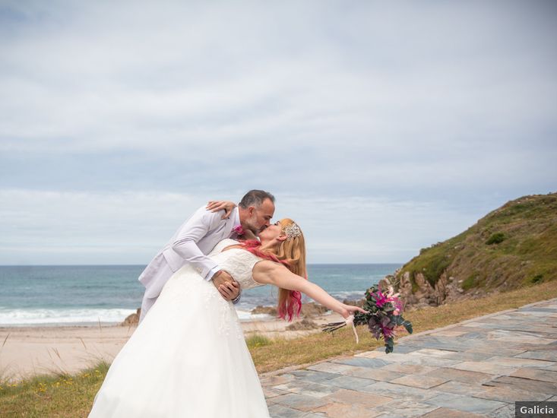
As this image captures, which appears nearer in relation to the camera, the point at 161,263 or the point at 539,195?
the point at 161,263

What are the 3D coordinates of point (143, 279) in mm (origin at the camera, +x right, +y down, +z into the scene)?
(-1313, 688, 4527)

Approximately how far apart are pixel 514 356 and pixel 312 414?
3.67 m

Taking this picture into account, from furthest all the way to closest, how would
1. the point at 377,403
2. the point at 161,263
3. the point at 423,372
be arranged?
the point at 423,372
the point at 377,403
the point at 161,263

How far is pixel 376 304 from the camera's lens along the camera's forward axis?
12.1ft

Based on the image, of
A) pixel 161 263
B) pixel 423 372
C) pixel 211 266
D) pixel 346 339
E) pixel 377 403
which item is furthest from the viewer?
pixel 346 339

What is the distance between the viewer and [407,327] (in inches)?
137

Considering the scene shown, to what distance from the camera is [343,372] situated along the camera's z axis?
6.50 m

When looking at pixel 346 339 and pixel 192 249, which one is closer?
pixel 192 249

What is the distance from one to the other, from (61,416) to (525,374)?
5.64 metres

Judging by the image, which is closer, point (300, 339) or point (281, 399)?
point (281, 399)

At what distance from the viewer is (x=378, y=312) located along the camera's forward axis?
3702 mm

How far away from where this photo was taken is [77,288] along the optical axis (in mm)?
64188

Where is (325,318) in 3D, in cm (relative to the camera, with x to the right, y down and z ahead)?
(232, 547, 2371)

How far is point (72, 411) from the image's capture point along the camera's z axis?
5.70 metres

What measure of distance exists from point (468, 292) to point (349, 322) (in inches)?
775

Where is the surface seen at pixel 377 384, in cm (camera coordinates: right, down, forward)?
(120, 215, 585)

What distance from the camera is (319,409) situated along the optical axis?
16.3 ft

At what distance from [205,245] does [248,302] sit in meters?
38.5

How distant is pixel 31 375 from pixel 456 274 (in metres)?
19.5

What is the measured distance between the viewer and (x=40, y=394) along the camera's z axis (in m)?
6.83

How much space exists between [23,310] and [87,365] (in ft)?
114

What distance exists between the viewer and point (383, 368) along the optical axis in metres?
6.65
